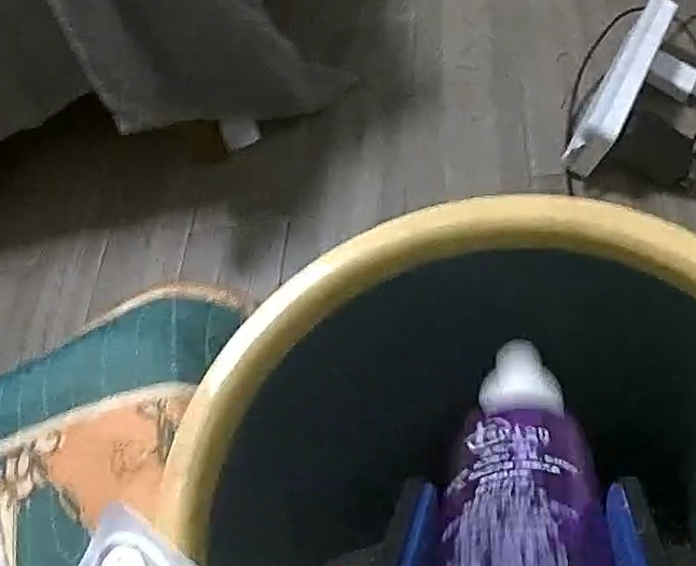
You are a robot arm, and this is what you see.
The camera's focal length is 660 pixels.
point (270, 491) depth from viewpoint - 272 mm
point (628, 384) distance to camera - 294 mm
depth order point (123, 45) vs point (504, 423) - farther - Point (123, 45)
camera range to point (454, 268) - 266 mm
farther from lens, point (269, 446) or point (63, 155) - Point (63, 155)
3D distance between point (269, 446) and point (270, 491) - 20 mm
